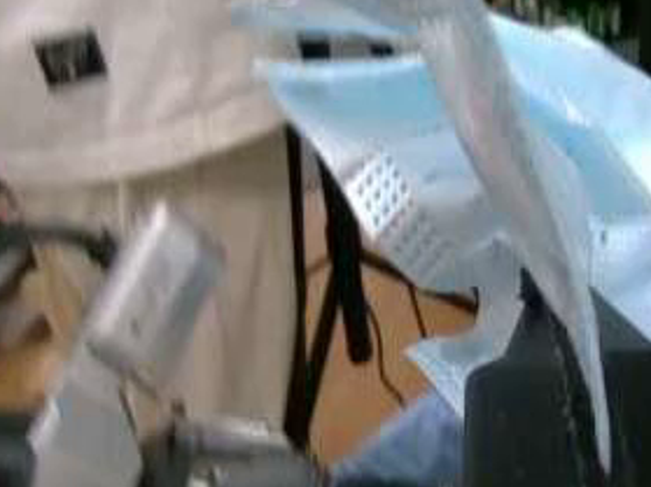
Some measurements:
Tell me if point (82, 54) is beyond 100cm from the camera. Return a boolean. False
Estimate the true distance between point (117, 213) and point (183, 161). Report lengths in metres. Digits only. 0.073
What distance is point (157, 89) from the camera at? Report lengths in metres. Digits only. 0.653
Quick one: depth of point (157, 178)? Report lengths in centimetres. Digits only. 69.1
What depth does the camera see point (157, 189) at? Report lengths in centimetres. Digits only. 69.8
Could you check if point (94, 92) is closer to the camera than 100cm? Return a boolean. True
